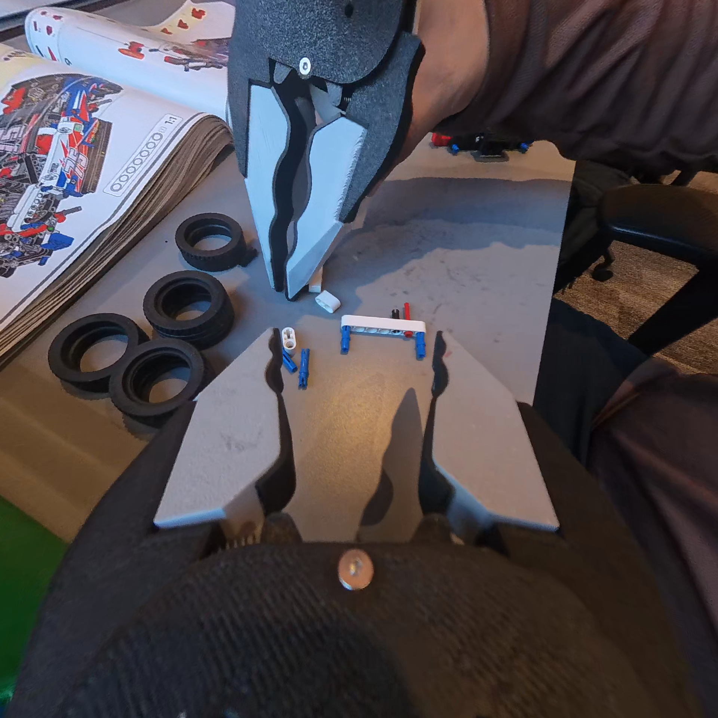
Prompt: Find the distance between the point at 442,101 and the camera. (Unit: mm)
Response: 159 millimetres

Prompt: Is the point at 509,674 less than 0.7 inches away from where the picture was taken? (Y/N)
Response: N

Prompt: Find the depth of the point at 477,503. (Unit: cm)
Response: 6.4 centimetres

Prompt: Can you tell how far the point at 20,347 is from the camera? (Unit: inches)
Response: 6.5 inches

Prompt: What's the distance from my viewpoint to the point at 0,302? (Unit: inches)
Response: 6.4 inches

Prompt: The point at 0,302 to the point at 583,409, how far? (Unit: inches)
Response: 16.8 inches

